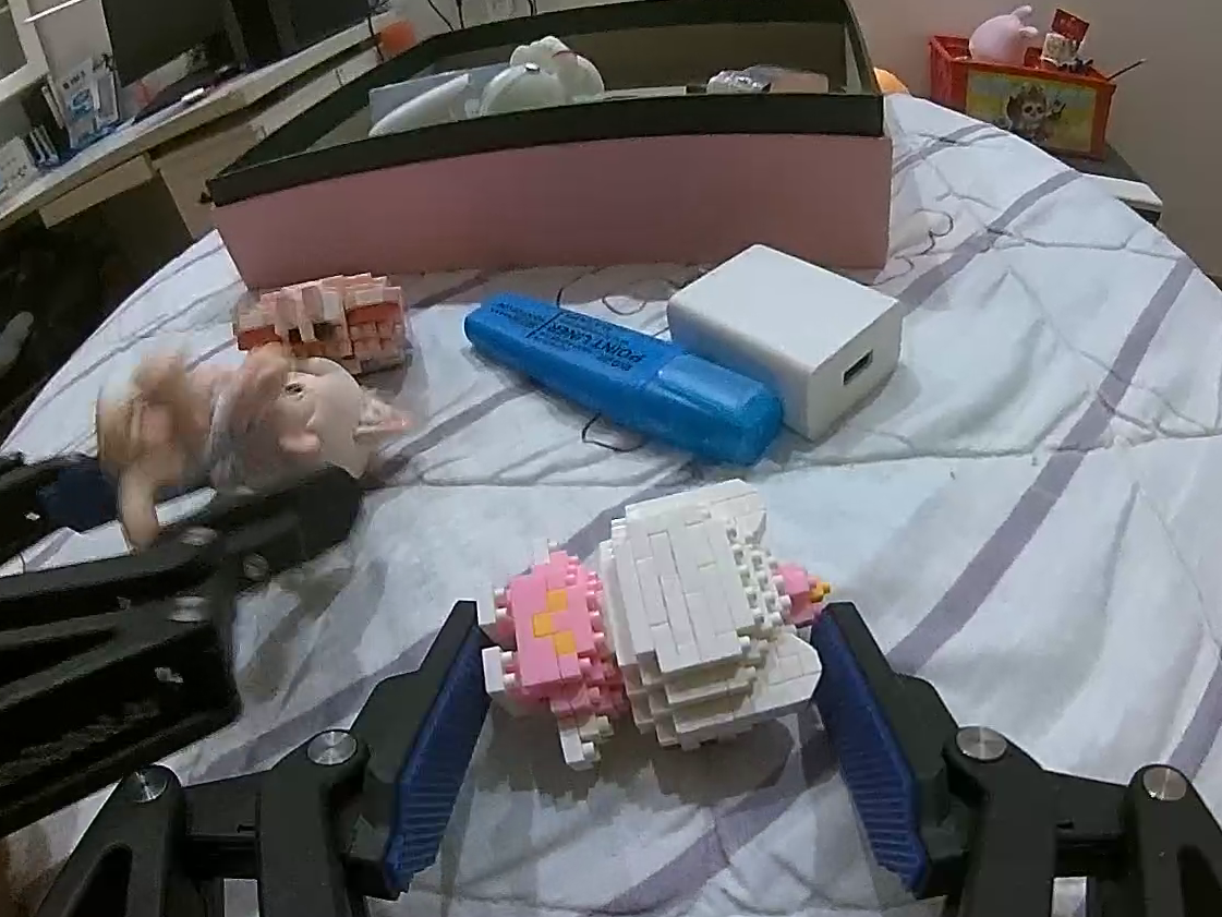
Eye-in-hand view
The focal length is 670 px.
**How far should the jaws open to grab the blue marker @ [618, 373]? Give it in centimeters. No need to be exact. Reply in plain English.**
The blue marker @ [618, 373] measures 2cm across.

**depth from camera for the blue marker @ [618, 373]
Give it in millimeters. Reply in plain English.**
From where the picture was taken, the blue marker @ [618, 373] is about 163mm away.

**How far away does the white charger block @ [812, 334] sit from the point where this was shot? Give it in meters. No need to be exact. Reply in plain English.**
Along the camera's viewing axis, the white charger block @ [812, 334] is 0.15m out.

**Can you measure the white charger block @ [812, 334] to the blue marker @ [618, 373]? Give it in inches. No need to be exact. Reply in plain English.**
The white charger block @ [812, 334] and the blue marker @ [618, 373] sit about 2in from each other.

